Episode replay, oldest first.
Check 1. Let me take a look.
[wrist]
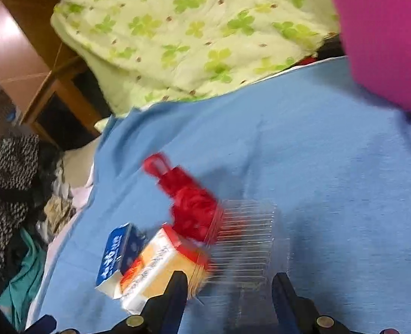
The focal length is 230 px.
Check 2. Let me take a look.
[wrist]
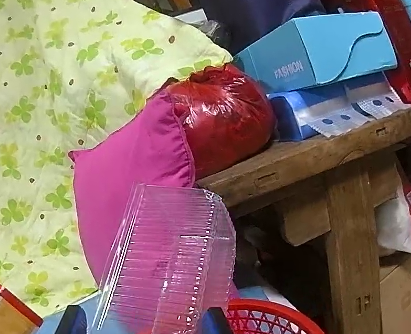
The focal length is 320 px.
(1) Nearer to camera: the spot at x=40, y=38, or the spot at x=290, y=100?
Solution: Pretty sure it's the spot at x=290, y=100.
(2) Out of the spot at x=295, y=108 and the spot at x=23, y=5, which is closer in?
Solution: The spot at x=295, y=108 is nearer the lens.
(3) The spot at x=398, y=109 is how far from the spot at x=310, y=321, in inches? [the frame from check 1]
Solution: Best guess: 11.5 inches.
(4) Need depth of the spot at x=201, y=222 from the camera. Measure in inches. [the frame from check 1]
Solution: I'd say 9.3 inches.
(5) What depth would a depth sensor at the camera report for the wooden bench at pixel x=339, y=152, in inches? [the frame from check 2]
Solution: About 18.2 inches.
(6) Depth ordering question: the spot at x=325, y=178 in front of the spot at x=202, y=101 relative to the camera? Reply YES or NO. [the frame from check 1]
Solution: YES
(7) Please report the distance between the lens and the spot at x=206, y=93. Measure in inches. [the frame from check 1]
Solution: The spot at x=206, y=93 sits about 28.1 inches away.
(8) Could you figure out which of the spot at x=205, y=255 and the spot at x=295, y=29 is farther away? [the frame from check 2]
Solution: The more distant is the spot at x=295, y=29.
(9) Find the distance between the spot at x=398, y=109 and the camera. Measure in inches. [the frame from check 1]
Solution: About 8.6 inches.
